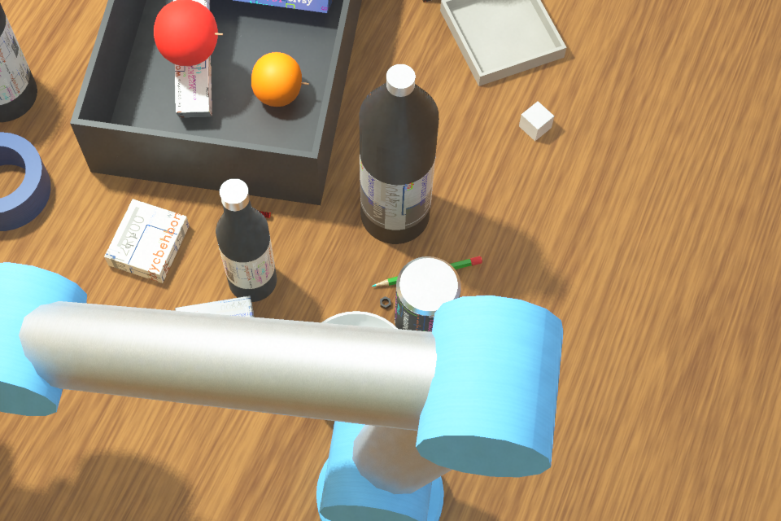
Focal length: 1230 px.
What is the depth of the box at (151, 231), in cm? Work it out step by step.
Physical size: about 8.9 cm
Edge pixels: (132, 272), (162, 208)
Size in pixels = sqrt((162 - 132)^2 + (272 - 208)^2) = 71 px
Depth = focal length * physical size / size in pixels = 1230 * 8.9 / 71 = 154.2 cm
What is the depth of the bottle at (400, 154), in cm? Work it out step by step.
Physical size: about 8.5 cm
Edge pixels: (359, 154), (435, 154)
Size in pixels = 435 - 359 = 76 px
Depth = focal length * physical size / size in pixels = 1230 * 8.5 / 76 = 137.6 cm
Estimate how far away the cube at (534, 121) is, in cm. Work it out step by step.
Physical size: about 3.9 cm
Edge pixels: (525, 131), (547, 110)
Size in pixels = sqrt((547 - 525)^2 + (131 - 110)^2) = 30 px
Depth = focal length * physical size / size in pixels = 1230 * 3.9 / 30 = 159.9 cm
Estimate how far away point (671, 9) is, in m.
1.697
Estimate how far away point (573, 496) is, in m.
1.406
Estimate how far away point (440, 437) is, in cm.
95.2
